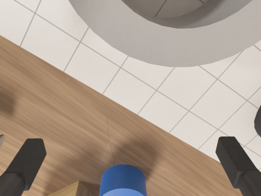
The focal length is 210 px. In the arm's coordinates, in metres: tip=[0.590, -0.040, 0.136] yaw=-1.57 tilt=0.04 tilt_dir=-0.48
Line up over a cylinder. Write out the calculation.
Cylinder: at (123, 182)
Spot straight below the gripper: (129, 102)
Offset right in the image ≈ -0.006 m
Offset up in the image ≈ -0.062 m
Image right, in the arm's axes = (cos(yaw), sin(yaw)) = (cos(-1.57), sin(-1.57)) = (0.001, -1.000)
Image up, in the arm's axes = (-sin(yaw), cos(yaw)) = (1.000, 0.001)
Move = offset right · image right + offset up · image up = -0.006 · (0.001, -1.000) + (-0.062) · (1.000, 0.001) = (-0.062, 0.006) m
Target = tip + move = (0.590, -0.040) + (-0.062, 0.006) = (0.528, -0.034) m
Length of the move = √((-0.062)² + 0.006²) = 0.062 m
Lined up before the move (within 0.02 m)? 0.062 ≥ 0.02, so no
